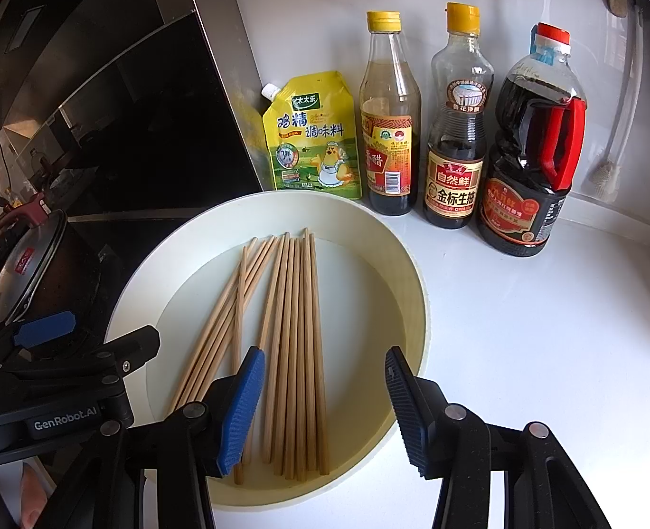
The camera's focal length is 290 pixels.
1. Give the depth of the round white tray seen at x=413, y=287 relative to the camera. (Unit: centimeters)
21.2 cm
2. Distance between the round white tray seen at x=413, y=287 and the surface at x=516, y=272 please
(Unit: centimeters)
16.8 cm
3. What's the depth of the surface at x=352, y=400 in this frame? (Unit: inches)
8.2 in
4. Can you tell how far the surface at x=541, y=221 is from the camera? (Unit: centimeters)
24.4 cm
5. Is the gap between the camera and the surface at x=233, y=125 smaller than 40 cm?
Yes
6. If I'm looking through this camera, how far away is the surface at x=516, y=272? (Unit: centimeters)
28.2 cm
